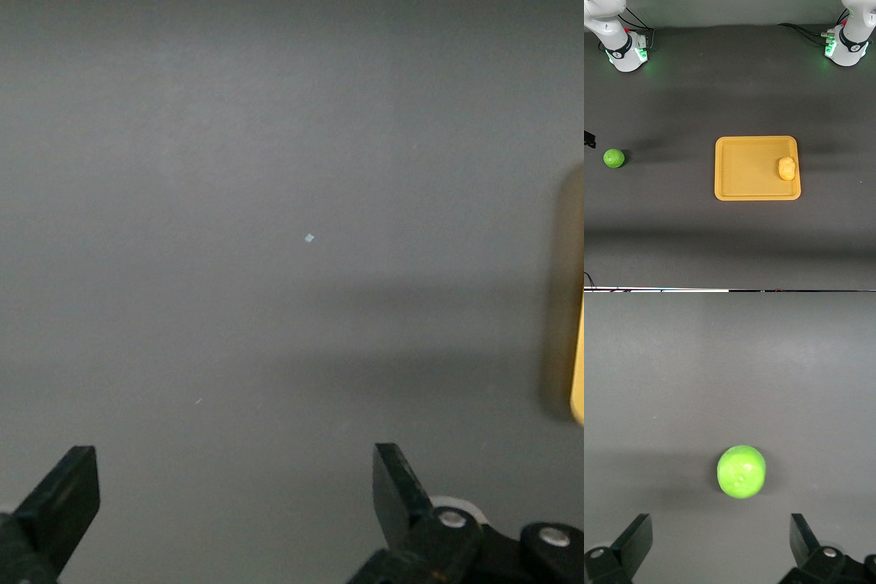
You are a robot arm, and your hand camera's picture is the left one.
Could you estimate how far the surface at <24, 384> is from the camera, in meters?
0.516

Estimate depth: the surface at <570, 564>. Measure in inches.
3.6

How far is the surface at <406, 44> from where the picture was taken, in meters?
0.427

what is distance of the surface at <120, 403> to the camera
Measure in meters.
0.516

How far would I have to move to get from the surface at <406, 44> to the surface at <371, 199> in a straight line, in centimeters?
13.8

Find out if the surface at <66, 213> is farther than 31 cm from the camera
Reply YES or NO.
YES

